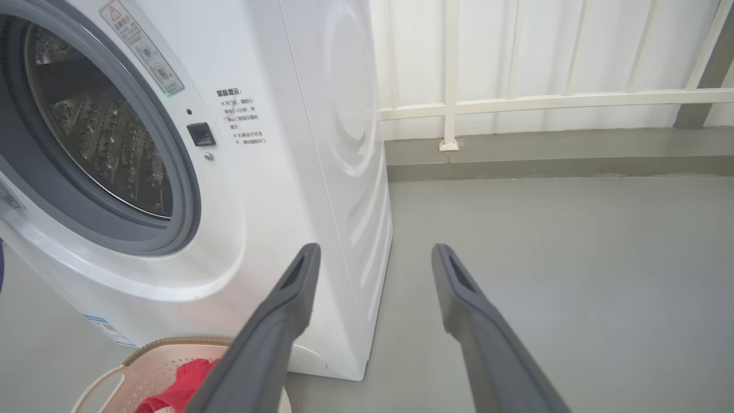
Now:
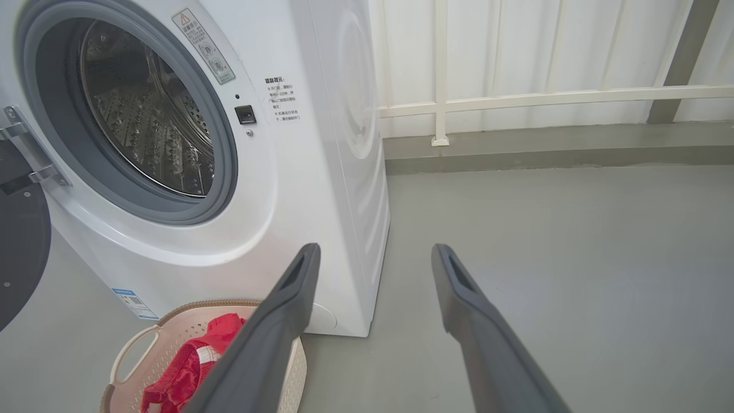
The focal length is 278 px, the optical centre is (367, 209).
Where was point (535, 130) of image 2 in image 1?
[552, 134]
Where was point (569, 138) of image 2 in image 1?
[589, 143]
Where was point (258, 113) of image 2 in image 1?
[216, 133]
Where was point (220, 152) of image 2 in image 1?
[176, 177]
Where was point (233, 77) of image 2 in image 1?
[181, 87]
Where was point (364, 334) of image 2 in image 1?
[359, 377]
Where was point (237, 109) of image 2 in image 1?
[190, 127]
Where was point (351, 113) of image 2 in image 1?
[341, 125]
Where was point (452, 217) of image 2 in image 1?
[460, 233]
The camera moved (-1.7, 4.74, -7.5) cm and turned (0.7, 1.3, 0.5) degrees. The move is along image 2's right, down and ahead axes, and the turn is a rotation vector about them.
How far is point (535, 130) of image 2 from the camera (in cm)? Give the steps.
In image 1: (552, 134)
Lens distortion: small
With the camera's turn undone = (552, 134) rotated by (-0.7, -1.3, -0.5) degrees = (542, 137)
Disparity in x = 542 - 535 = 7 px, too small to triangulate
Estimated depth ≈ 115.3 cm
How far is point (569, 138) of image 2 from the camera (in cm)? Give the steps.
In image 1: (589, 143)
Lens distortion: small
With the camera's turn undone = (589, 143) rotated by (-0.7, -1.3, -0.5) degrees = (578, 146)
Disparity in x = 578 - 569 = 9 px, too small to triangulate
Estimated depth ≈ 106.0 cm
